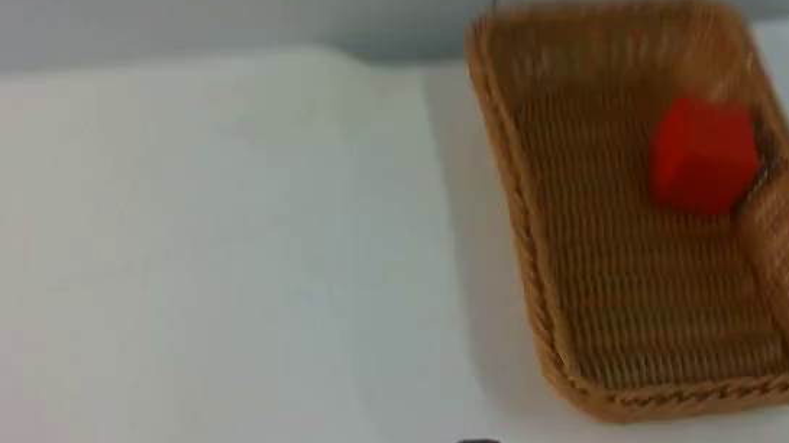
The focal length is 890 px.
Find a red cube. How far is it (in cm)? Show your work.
Location: (702, 151)
Opposite edges: (696, 212), (712, 105)
Size in pixels = √((712 - 696)² + (212 - 105)²) = 108 px
True size ≈ 6.9 cm
Distance = focal length · true size / size in pixels = 890 · 6.9 / 108 = 56.9 cm
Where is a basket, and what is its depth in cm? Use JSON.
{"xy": [668, 316], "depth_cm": 53.6}
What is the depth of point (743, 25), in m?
0.615
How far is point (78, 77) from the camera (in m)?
0.583
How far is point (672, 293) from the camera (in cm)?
54.6
